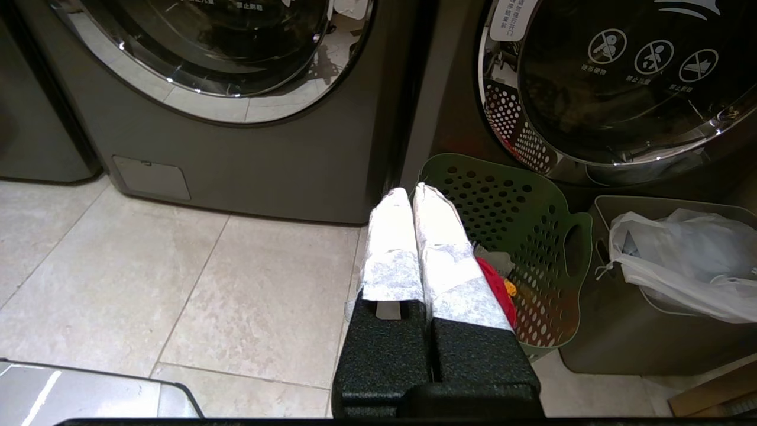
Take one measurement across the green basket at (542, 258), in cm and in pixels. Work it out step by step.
True size ≈ 35.4 cm
Edges: (481, 159), (579, 318)
Size in the image = √((579 − 481)² + (318 − 159)²) = 187 px
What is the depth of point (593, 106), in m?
0.687
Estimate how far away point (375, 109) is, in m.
0.769
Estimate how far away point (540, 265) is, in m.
0.761
